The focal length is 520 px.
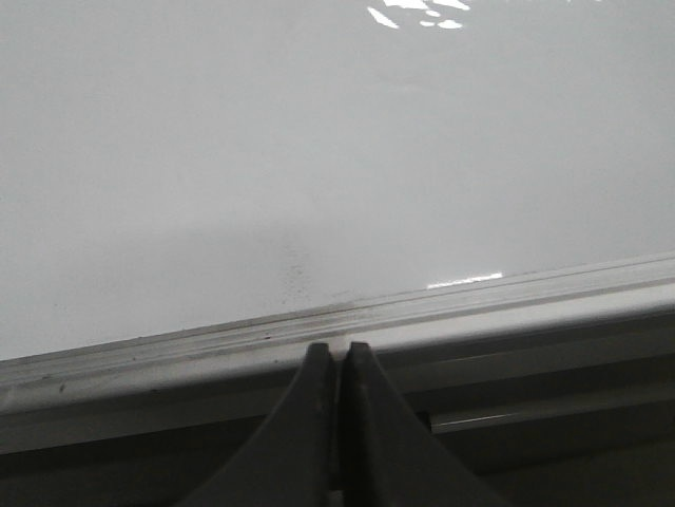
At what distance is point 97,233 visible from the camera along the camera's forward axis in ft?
0.635

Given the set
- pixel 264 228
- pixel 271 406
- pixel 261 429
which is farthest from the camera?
pixel 264 228

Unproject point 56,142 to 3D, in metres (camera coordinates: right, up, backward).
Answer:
(-0.107, 0.034, -0.199)

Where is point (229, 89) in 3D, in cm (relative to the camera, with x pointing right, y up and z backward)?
(-4.1, 5.3, -19.5)

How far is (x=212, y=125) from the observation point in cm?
19.4

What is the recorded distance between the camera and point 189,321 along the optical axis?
188 mm

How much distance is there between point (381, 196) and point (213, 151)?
0.064 m

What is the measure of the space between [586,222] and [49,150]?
0.197 m

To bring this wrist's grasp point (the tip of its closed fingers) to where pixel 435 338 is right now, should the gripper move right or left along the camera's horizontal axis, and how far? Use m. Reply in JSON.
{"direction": "right", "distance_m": 0.031}

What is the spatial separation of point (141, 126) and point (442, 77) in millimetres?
113

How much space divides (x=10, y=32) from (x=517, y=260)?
211 millimetres

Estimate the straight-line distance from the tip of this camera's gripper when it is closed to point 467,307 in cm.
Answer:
7.6

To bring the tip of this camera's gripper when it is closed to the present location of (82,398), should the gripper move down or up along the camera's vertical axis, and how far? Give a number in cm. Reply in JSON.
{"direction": "down", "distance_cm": 2.2}

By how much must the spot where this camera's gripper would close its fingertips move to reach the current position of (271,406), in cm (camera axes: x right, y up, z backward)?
(-2.1, -2.3, -5.2)

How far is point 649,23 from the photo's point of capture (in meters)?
0.183

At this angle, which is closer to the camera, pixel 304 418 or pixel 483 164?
pixel 304 418

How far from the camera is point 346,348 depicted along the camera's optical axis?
17.2cm

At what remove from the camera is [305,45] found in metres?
0.194

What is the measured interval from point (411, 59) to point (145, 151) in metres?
0.104

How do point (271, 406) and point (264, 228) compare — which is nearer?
point (271, 406)

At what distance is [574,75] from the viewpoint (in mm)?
184

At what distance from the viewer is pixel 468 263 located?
0.181m

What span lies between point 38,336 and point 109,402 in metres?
0.043

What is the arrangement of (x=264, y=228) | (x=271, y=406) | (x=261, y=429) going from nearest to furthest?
1. (x=261, y=429)
2. (x=271, y=406)
3. (x=264, y=228)

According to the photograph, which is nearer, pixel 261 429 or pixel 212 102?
pixel 261 429

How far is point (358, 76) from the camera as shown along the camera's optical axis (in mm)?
191

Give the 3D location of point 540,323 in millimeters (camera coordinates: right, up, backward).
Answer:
(64, -29, -164)
